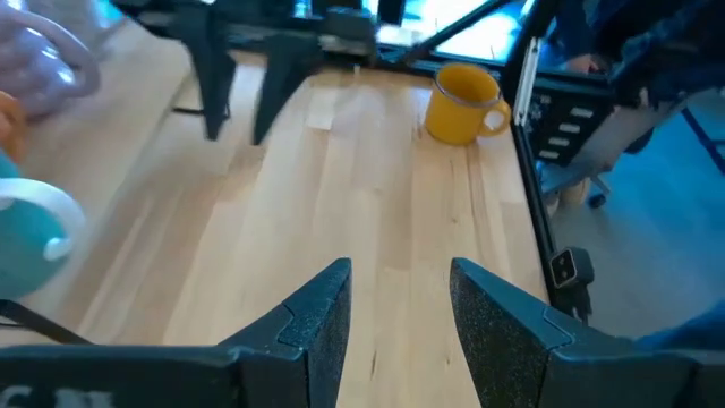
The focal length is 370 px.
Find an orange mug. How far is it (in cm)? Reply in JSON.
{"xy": [14, 125], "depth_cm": 33.0}
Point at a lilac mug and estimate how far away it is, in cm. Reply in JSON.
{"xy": [41, 50], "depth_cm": 35.9}
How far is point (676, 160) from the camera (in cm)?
205.0
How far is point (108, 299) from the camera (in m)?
0.430
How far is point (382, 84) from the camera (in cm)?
72.6
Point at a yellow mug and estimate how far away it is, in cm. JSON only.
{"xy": [469, 111], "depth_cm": 58.6}
